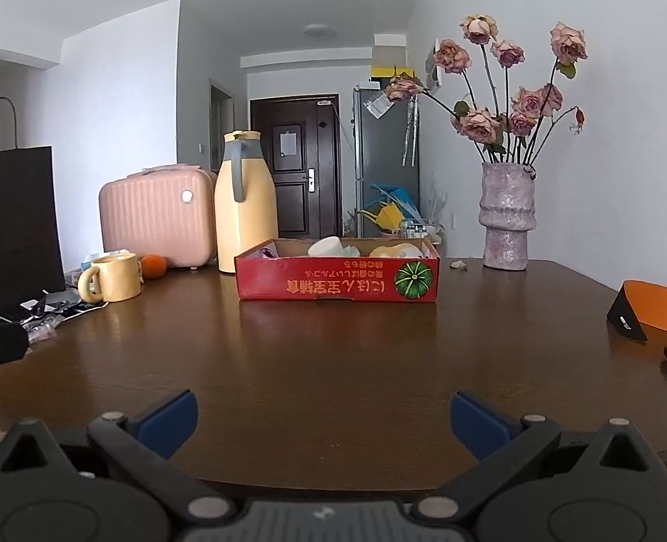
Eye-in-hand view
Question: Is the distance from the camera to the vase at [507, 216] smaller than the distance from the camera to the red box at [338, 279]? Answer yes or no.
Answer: no

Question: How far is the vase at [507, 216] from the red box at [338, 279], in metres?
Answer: 0.4 metres

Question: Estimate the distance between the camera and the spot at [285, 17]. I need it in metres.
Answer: 3.3 metres

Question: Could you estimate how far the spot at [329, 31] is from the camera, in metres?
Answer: 3.7 metres

